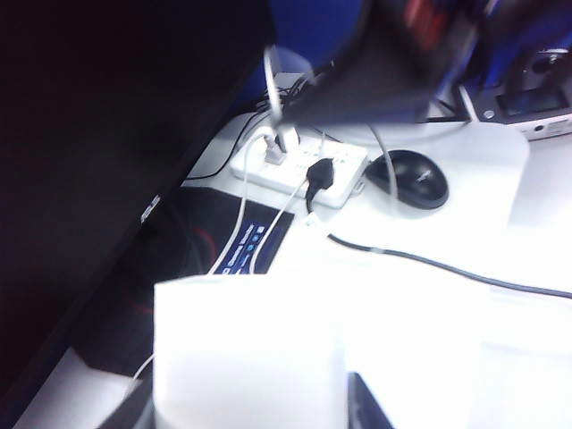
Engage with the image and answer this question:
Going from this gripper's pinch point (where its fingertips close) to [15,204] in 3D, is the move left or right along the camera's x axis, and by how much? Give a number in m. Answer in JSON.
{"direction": "left", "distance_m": 0.179}

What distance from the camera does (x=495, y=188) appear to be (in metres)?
0.488

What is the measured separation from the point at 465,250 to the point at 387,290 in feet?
0.319

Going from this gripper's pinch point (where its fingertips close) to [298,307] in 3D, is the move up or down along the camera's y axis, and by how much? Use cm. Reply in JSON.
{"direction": "up", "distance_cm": 1.9}

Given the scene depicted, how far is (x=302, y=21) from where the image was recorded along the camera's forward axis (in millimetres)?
739

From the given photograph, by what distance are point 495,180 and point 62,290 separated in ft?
1.550

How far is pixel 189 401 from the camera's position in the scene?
8.2cm

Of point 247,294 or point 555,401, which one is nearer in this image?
point 247,294

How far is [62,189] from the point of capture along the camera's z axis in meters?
0.305

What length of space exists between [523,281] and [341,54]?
0.348 m

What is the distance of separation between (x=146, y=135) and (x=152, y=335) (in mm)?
229

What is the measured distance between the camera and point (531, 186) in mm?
506

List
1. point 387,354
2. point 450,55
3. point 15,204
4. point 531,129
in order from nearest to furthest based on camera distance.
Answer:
point 450,55
point 15,204
point 387,354
point 531,129

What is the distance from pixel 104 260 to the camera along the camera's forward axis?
0.358m

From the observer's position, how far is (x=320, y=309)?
3.21 inches

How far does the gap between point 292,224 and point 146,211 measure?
19.6 centimetres

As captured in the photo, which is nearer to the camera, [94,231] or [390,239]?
[94,231]

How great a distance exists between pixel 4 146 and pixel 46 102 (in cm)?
4.1

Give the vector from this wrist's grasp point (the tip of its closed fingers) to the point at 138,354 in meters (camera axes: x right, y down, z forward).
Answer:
(-0.163, 0.116, 0.357)

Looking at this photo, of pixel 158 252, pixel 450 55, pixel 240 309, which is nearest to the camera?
pixel 240 309

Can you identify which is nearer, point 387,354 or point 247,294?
point 247,294

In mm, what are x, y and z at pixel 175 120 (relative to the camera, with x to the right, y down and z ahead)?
(-117, -94, 402)

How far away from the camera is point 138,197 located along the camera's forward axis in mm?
380

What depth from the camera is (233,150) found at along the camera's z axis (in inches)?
25.57

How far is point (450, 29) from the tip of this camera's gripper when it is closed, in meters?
0.153

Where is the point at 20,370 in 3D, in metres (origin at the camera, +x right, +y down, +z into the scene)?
(-0.206, 0.117, 0.305)

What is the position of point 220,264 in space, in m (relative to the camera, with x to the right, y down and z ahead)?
(-0.091, 0.060, 0.501)
